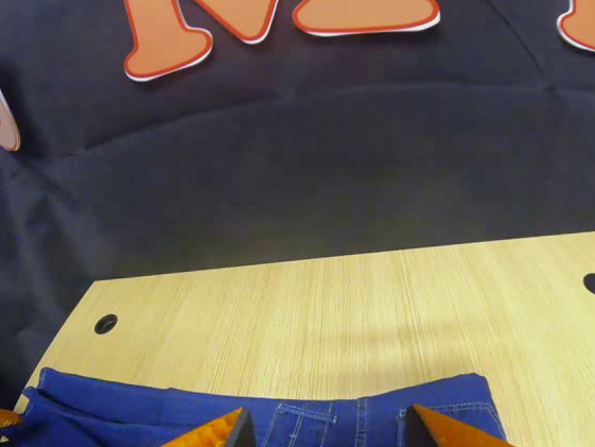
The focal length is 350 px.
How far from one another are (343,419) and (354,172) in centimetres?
34.1

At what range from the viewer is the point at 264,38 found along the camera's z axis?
330 millimetres

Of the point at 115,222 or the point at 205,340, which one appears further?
the point at 115,222

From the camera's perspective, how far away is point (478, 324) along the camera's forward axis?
36.6cm

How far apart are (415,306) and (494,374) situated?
153 millimetres

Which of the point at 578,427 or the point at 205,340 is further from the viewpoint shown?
the point at 205,340

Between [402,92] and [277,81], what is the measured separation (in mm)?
144

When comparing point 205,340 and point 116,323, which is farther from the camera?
point 116,323

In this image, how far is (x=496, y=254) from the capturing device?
484 mm

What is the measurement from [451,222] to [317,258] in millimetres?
229

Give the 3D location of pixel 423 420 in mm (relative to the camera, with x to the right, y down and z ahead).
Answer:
(52, 92, 113)

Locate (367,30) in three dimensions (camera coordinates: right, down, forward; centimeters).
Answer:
(7.0, -24.2, 31.2)

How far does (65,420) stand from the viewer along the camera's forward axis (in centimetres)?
31.0

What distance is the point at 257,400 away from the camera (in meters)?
0.331

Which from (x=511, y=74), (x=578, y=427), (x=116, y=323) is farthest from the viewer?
(x=116, y=323)

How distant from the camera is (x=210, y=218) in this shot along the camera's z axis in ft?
1.717

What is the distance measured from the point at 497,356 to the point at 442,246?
249 millimetres

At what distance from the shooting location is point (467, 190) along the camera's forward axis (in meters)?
0.447

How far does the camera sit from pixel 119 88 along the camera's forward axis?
0.375 m

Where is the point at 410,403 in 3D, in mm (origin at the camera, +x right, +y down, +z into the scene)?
(112, 200, 282)

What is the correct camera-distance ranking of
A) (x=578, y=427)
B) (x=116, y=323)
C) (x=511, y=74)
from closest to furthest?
(x=578, y=427)
(x=511, y=74)
(x=116, y=323)

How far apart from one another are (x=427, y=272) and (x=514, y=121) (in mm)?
280

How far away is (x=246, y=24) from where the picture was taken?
31.7 centimetres
